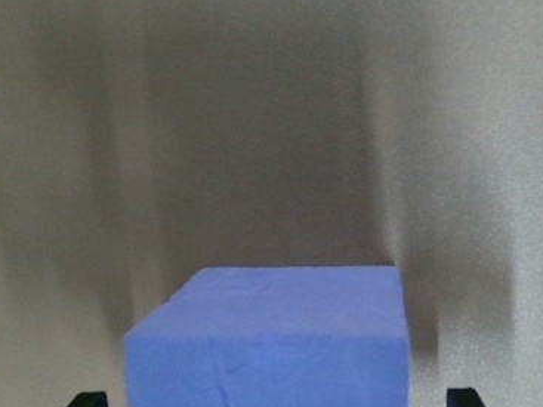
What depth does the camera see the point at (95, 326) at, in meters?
I'd estimate 0.185 meters.
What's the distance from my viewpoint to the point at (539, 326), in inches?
The camera is 6.4 inches from the point at (539, 326).
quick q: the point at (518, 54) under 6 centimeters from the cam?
nope
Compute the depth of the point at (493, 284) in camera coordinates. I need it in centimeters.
16.3 centimeters, roughly.
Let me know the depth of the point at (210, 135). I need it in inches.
Depth: 6.7 inches.
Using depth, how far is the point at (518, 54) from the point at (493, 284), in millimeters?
I get 67 millimeters.
